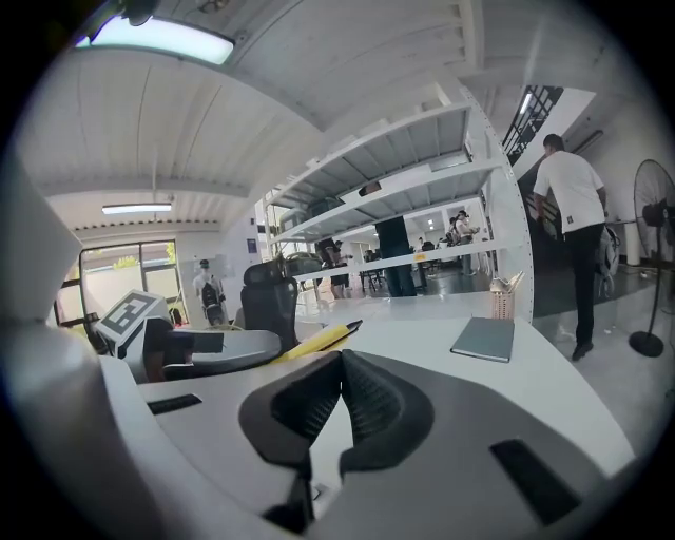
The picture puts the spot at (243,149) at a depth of 1.8 m.
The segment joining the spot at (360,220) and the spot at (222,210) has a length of 3.8 m.
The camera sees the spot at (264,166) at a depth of 2.3 m.
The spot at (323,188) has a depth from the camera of 1.6 m.
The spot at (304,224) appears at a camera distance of 1.3 m.
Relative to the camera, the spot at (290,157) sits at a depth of 2.1 m.
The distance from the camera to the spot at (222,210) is 3.3 m.
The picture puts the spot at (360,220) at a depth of 1.5 m.
